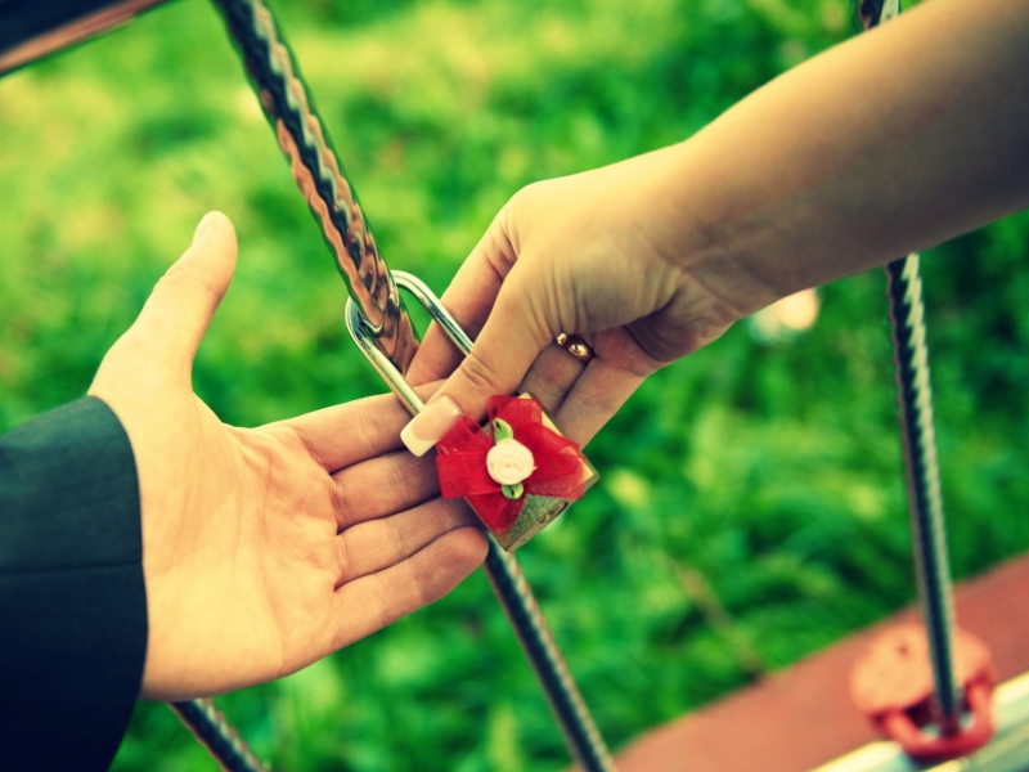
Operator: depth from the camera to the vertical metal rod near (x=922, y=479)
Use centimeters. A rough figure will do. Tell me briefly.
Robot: Estimated at 88 centimeters.
